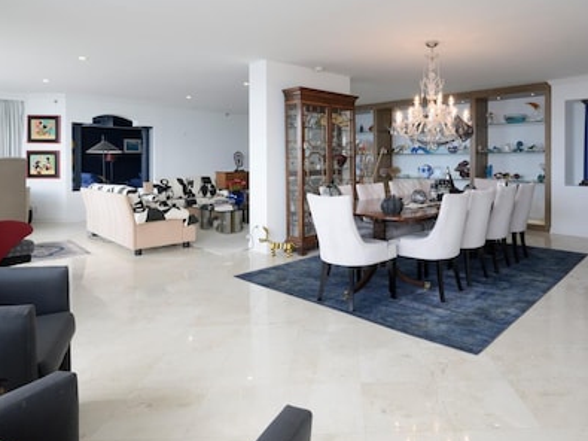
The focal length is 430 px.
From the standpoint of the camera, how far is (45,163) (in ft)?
29.6

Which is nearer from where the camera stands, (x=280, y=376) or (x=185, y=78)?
(x=280, y=376)

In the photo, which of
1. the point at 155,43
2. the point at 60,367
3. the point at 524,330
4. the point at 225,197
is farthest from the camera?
the point at 225,197

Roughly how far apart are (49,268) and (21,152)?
25.6ft

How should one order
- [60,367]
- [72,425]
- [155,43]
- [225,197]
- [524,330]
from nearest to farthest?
[72,425] < [60,367] < [524,330] < [155,43] < [225,197]

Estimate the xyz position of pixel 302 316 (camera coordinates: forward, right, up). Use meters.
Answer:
(3.45, 0.10, -0.74)

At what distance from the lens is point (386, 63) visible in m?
5.28

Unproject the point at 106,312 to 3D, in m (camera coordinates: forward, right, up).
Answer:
(3.83, -1.49, -0.72)

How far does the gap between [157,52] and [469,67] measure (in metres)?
3.99

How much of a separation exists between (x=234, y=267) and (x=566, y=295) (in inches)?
135

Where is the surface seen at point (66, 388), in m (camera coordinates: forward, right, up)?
(1.38, -0.63, -0.47)

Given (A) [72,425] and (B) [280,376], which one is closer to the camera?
(A) [72,425]

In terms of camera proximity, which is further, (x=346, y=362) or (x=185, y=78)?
(x=185, y=78)

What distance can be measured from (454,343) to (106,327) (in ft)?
8.29

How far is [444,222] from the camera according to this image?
347cm

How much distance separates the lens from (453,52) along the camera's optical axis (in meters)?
4.64

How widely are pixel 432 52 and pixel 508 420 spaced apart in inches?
156

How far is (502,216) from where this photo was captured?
4327mm

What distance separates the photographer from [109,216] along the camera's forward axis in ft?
21.2

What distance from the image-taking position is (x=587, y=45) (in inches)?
166

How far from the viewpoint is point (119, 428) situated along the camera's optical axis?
7.20 ft

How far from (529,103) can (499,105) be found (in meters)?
0.66

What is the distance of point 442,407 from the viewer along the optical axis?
2121 millimetres
